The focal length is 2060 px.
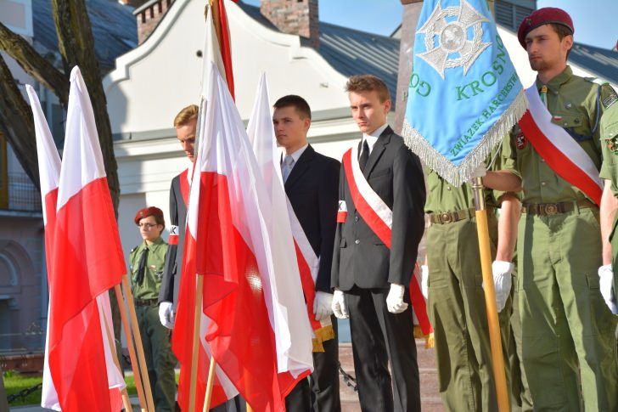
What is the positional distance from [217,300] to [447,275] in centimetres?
156

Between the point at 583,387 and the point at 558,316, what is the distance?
1.18 feet

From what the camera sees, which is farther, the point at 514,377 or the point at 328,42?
the point at 328,42

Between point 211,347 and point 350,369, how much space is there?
5396mm

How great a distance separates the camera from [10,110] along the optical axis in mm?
19142

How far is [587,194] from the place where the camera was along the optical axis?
31.5ft

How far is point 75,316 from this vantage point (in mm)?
10374

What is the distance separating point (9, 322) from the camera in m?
55.1

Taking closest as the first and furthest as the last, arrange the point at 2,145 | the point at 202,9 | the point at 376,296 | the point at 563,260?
the point at 563,260, the point at 376,296, the point at 202,9, the point at 2,145

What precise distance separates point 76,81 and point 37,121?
0.36 m

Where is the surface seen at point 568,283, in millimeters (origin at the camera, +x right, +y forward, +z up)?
(1196, 9508, -356)

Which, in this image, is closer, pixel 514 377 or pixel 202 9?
pixel 514 377

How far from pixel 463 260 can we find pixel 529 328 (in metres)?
1.41

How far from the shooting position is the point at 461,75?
10207mm

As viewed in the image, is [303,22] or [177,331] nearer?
[177,331]

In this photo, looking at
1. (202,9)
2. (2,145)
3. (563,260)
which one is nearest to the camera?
(563,260)

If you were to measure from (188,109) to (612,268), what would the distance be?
4.41m

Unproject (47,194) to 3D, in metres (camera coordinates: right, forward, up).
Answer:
(-1.42, 11.20, 0.06)

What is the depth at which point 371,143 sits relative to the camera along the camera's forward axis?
11.6m

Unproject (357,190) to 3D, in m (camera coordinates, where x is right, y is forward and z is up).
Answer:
(0.27, 11.44, 0.08)

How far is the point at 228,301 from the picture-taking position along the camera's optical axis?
10577 mm

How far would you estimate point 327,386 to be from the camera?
11981 millimetres

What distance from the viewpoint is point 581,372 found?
9.56m
